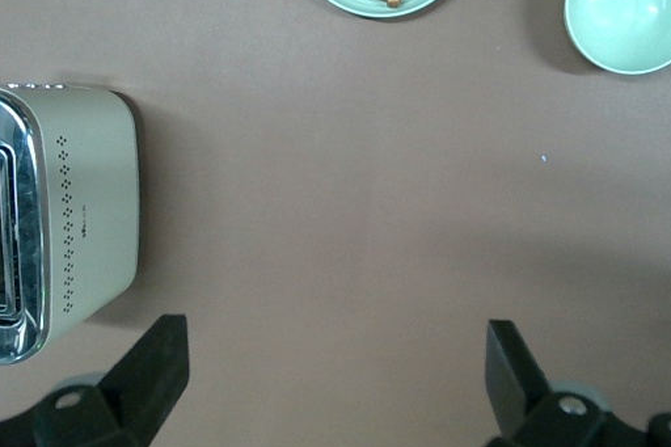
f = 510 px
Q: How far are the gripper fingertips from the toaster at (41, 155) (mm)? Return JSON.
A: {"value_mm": 386}
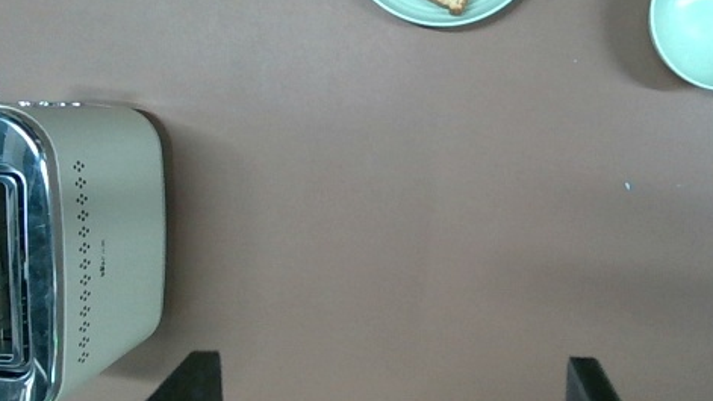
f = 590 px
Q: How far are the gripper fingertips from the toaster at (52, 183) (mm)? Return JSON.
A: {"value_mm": 389}
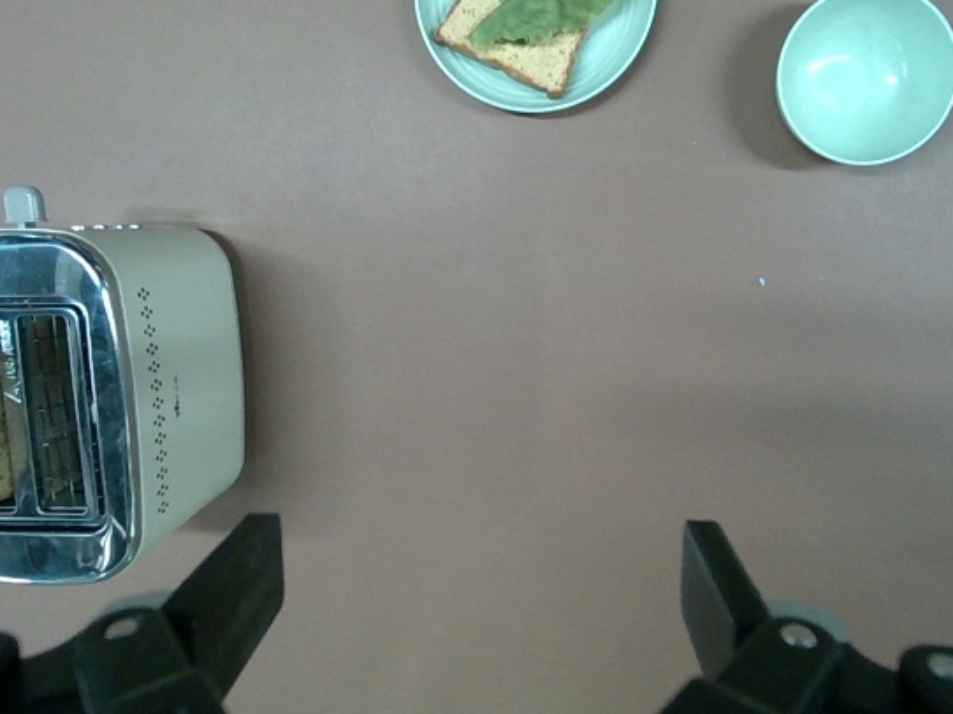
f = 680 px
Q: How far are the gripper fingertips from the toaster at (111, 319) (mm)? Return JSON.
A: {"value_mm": 394}
